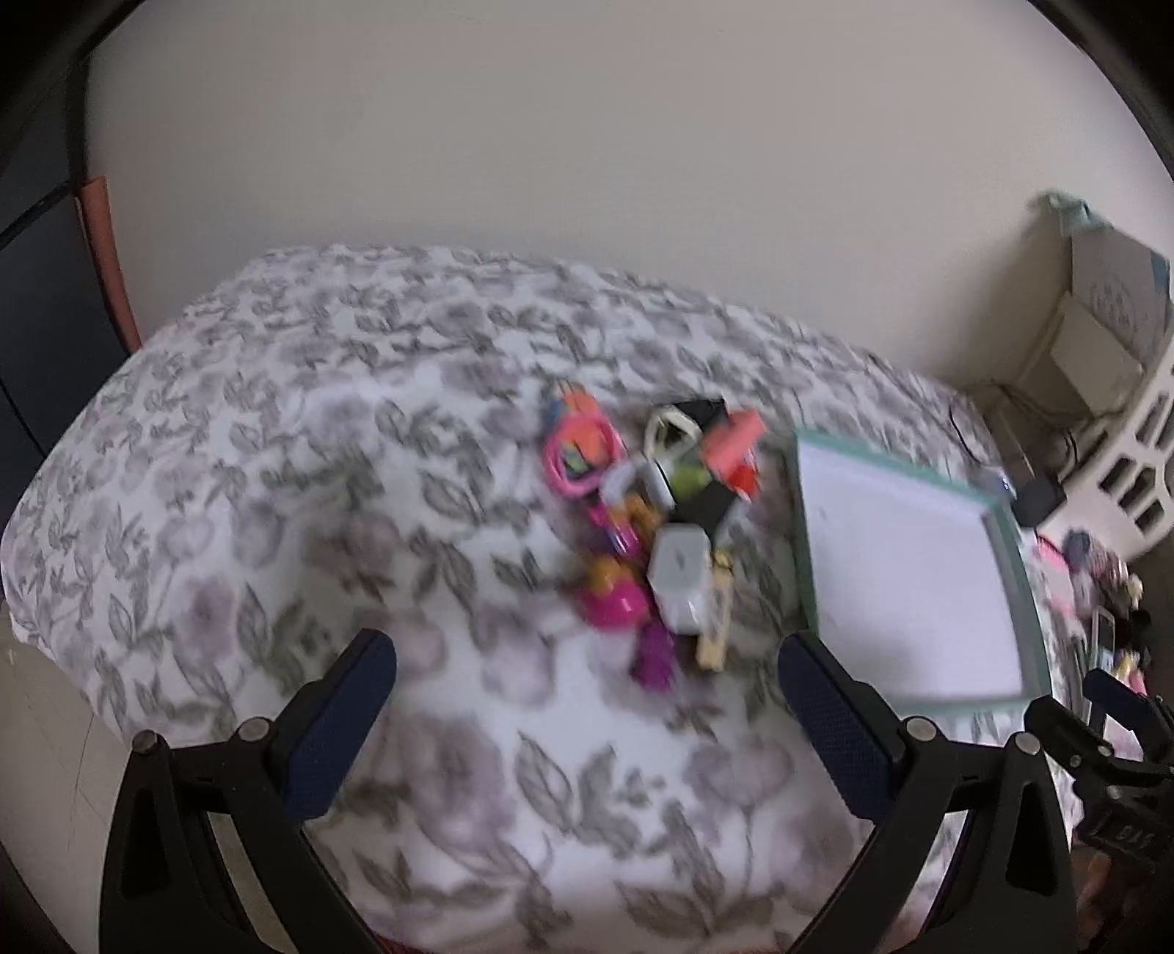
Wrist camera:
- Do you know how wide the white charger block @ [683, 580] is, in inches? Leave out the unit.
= 1.3
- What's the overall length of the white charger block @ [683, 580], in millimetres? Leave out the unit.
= 63
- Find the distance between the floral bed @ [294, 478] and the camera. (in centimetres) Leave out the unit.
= 29.6
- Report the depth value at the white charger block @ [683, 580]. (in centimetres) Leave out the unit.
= 22.3
